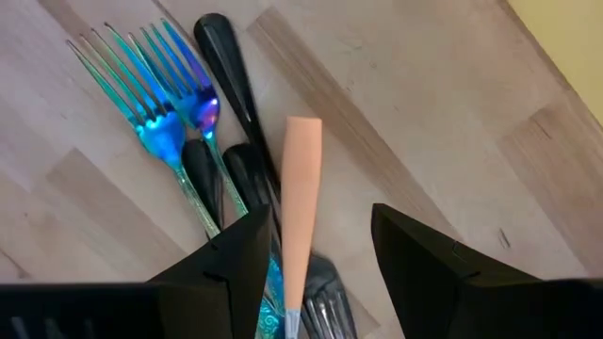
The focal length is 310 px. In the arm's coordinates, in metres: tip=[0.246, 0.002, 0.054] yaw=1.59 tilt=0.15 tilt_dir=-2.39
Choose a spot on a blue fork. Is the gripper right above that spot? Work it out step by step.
Blue fork: pixel (183, 98)
Where the gripper would land: (331, 173)
Gap right in the picture ≈ -0.079 m
Gap up in the picture ≈ 0.041 m
Picture right, in the arm's axes = (cos(yaw), sin(yaw)) = (cos(1.59), sin(1.59)) = (-0.019, 1.000)
Picture up, in the arm's axes = (-sin(yaw), cos(yaw)) = (-1.000, -0.019)
Move = gap right · picture right + gap up · picture up = -0.079 · (-0.019, 1.000) + 0.041 · (-1.000, -0.019) = (-0.039, -0.080) m
Target = tip + move = (0.246, 0.002) + (-0.039, -0.080) = (0.207, -0.078) m
Length of the move = √((-0.039)² + (-0.080)²) = 0.089 m
Lined up (within 0.02 m)? 0.089 ≥ 0.02, so no
